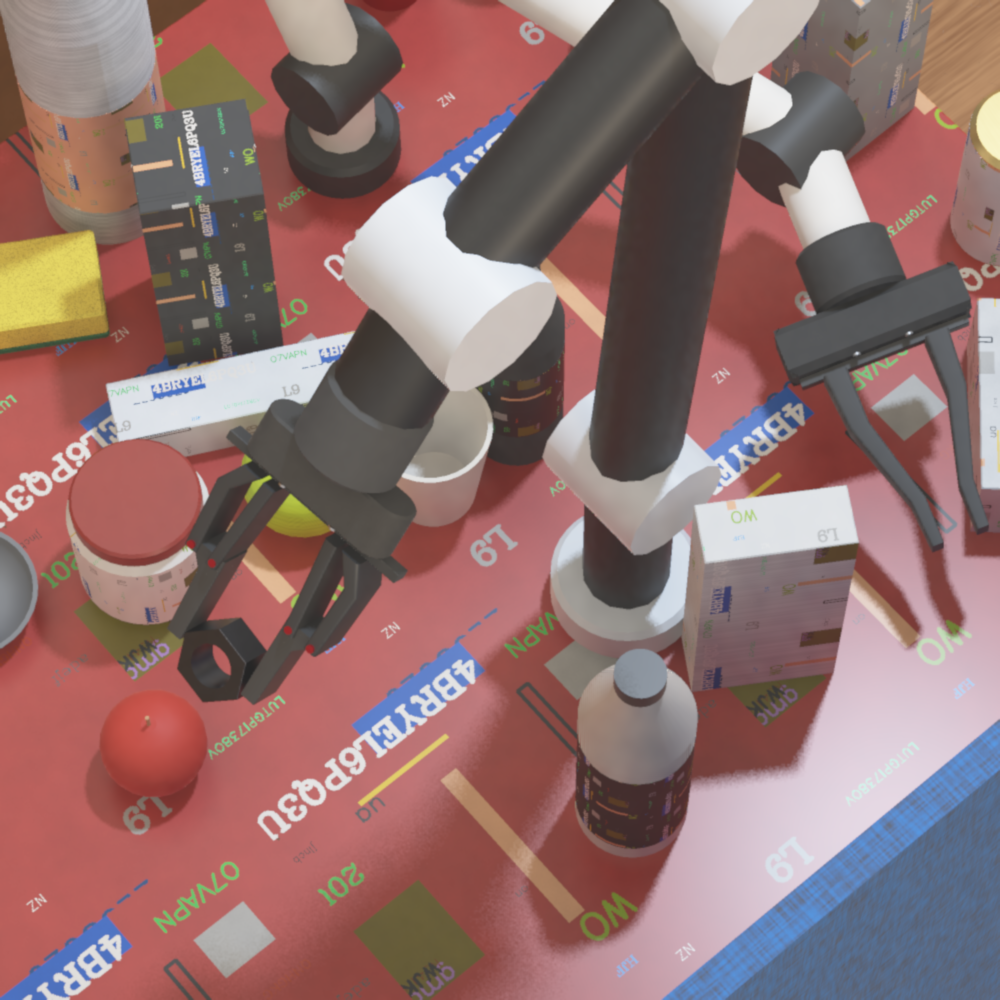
Please compare the jar located at (135, 528) and the nut located at (205, 666) and say which is nearer to the camera.
The nut.

Can you estimate how far the box located at (768, 587) is from the nut located at (205, 666)? I need it in m.
~0.38 m.

what is distance of the bottle located at (634, 755) to the camera
I need it in m.
~2.01 m.

So how far is the jar located at (135, 528) from the bottle located at (634, 755)? I need it in m.
~0.35 m.

depth of the box located at (768, 587)
I need it in m.
~2.07 m.

Which is farther from the spot the photo was taken from, the point at (12, 116) or the point at (125, 69)?
The point at (12, 116).

Along the viewing direction, how far away is the point at (598, 562)? I need it in m.
~2.14 m.

How much distance separates the camera from the point at (535, 535)? I need it in m.
~2.24 m.

